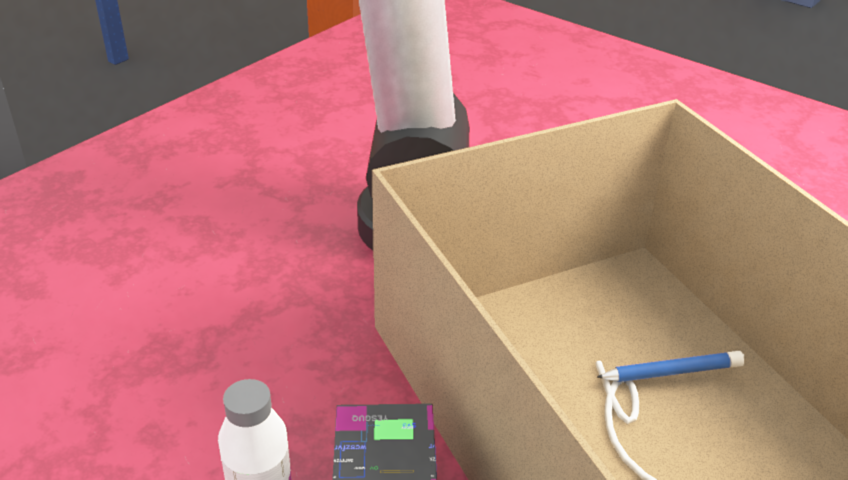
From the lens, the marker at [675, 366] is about 75 cm away.
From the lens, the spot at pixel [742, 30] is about 285 cm away.
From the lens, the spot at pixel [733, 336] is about 81 cm away.
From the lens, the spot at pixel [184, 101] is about 114 cm away.
